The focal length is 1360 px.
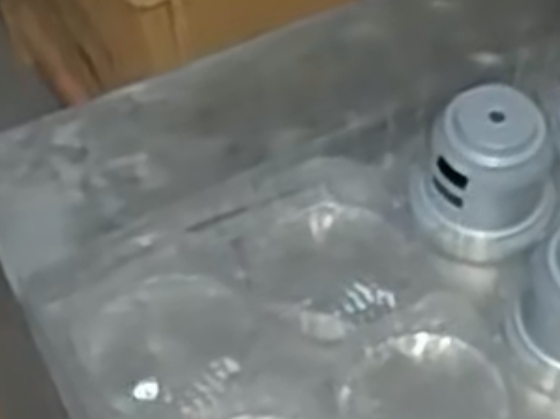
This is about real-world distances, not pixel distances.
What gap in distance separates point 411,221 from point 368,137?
7.3 centimetres

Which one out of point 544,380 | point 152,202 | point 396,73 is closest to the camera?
point 544,380

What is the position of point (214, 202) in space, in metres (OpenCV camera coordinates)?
(-0.041, -0.004, 0.857)

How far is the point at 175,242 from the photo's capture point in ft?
2.793

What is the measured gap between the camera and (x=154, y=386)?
0.798m

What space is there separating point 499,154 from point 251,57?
0.236m

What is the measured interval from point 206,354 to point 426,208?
0.159 m

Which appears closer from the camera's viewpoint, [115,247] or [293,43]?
[115,247]

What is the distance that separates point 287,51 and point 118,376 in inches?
11.03

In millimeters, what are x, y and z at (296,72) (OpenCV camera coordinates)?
(12, -97, 962)

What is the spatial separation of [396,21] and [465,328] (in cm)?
25.9

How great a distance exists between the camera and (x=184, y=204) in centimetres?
85.1

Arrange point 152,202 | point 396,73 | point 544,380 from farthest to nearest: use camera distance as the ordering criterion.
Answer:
point 396,73 > point 152,202 > point 544,380

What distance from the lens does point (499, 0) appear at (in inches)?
38.48

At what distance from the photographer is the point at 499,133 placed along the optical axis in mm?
790

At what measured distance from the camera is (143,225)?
2.794 ft

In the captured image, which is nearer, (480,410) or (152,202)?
(480,410)

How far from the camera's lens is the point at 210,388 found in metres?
0.798

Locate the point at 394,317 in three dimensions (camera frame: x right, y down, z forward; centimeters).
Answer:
(6.8, 6.4, 80.5)

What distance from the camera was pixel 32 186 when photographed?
0.909m

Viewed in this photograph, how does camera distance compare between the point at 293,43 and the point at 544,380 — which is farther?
the point at 293,43

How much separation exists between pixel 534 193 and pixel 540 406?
0.137m

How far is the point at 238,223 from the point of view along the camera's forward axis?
0.868m
